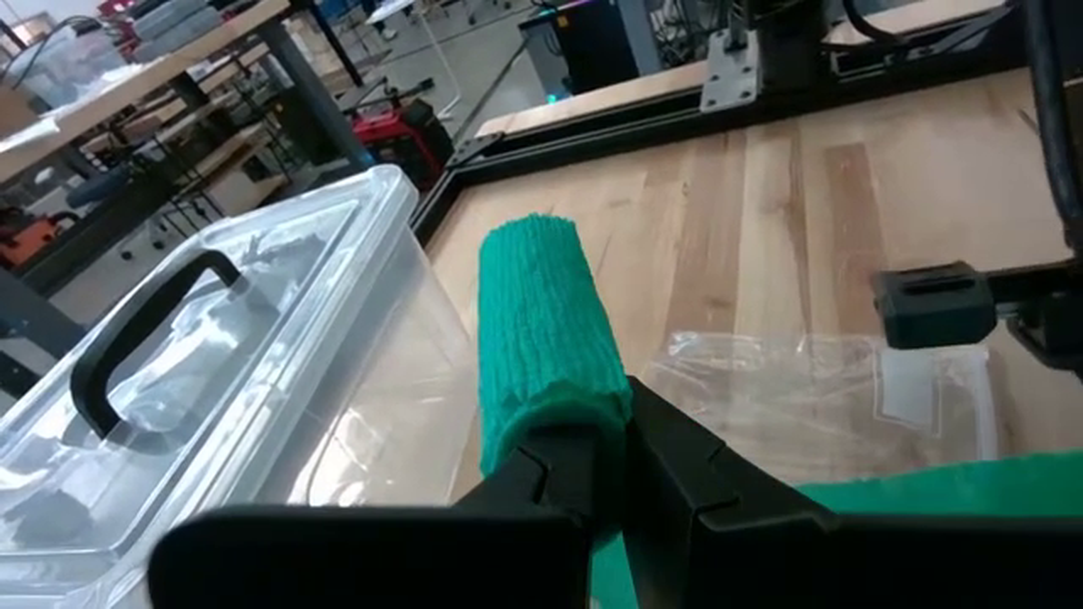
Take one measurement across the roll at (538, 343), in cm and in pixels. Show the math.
Physical size ~ 2.6 cm
Edges: (478, 346), (615, 340)
Apparent size = sqrt((615 - 478)**2 + (346 - 340)**2) = 137 px
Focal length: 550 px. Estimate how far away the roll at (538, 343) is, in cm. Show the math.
Depth = focal length * physical size / apparent size = 550 * 2.6 / 137 = 10.4 cm
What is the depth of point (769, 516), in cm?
5.6
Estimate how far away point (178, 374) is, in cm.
24.8
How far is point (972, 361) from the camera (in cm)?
26.9
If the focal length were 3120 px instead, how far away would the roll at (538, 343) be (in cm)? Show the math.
Depth = focal length * physical size / apparent size = 3120 * 2.6 / 137 = 59.2 cm
